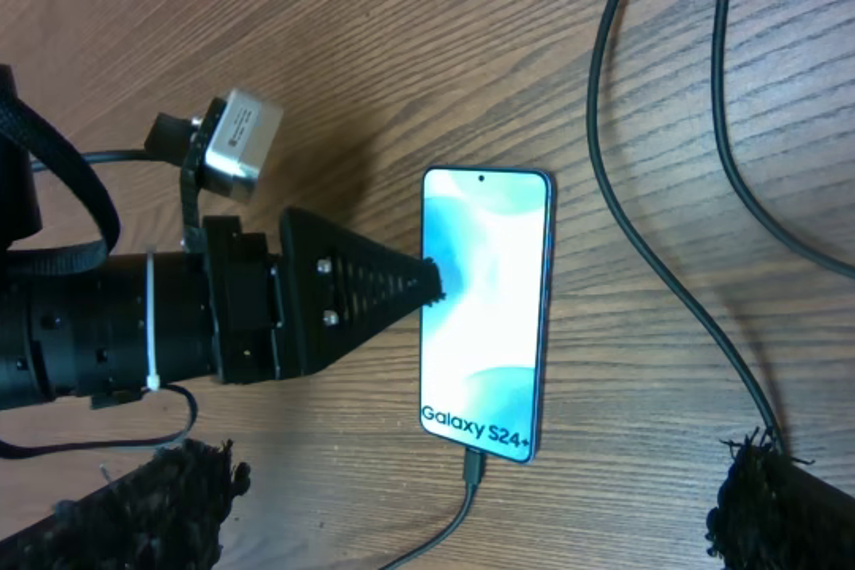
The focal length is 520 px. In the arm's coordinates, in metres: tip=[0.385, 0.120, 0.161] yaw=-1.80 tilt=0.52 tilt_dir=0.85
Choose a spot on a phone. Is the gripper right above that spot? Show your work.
Phone: at (488, 205)
Spot straight below the gripper: (644, 295)
Gap right in the picture ≈ -0.079 m
Gap up in the picture ≈ 0.041 m
Picture right, in the arm's axes = (cos(yaw), sin(yaw)) = (cos(-1.80), sin(-1.80)) = (-0.227, -0.974)
Picture up, in the arm's axes = (-sin(yaw), cos(yaw)) = (0.974, -0.227)
Move = gap right × picture right + gap up × picture up = -0.079 × (-0.227, -0.974) + 0.041 × (0.974, -0.227) = (0.058, 0.068) m
New position = tip + move = (0.385, 0.120) + (0.058, 0.068) = (0.443, 0.188) m
Distance to move = √(0.058² + 0.068²) = 0.089 m
Lined up (within 0.02 m)? 0.089 ≥ 0.02, so no
